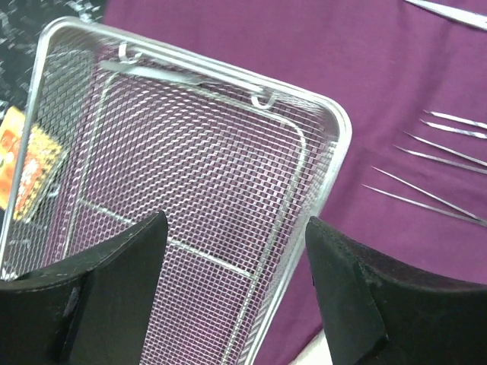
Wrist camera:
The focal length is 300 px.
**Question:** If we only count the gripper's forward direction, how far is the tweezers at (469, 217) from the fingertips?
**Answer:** 5.7 cm.

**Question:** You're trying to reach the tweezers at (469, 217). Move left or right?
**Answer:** Right.

